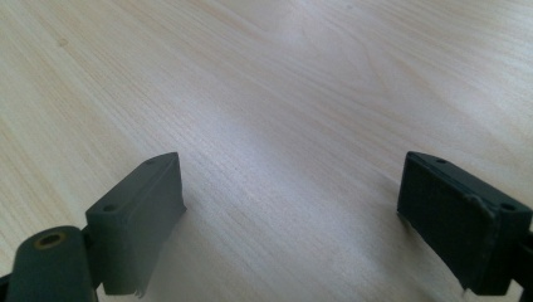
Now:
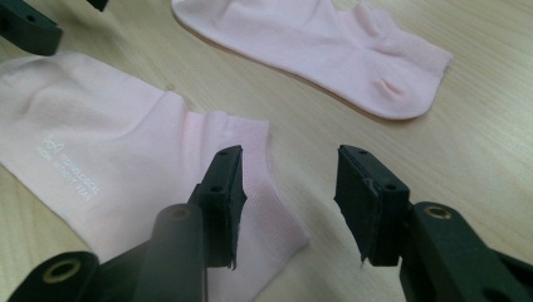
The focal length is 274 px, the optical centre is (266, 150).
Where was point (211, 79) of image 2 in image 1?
[107, 30]
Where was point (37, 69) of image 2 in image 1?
out of view
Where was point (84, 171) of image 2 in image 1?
out of view
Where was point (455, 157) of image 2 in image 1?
[369, 74]
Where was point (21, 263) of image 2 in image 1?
out of view
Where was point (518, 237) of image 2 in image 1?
[433, 142]
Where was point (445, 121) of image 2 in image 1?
[360, 41]
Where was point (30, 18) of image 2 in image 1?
moved
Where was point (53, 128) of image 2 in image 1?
out of view
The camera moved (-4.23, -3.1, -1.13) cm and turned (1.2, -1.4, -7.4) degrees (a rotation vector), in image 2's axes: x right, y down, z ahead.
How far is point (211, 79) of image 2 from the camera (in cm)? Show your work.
Same point in image 1: (107, 30)
Lens distortion: small
Corrected for the turn = (107, 30) rotated by (-1.2, 1.4, 7.4) degrees = (133, 20)
Shift in x = 133 − 211 = -78 px
Pixels from centre = 133 − 266 = -133 px
Depth = (focal length × move right − pixels from centre × move ahead) ÷ shift = (274 × (-4.23) − (-133) × (-1.13)) ÷ (-78) = (-1159.02 − 150.29) ÷ (-78) = -1309.31 ÷ (-78) = 16.8 cm
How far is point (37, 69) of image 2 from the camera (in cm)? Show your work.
Same point in image 1: out of view, so can't triangulate
Depth by eye ≈ 16.6 cm
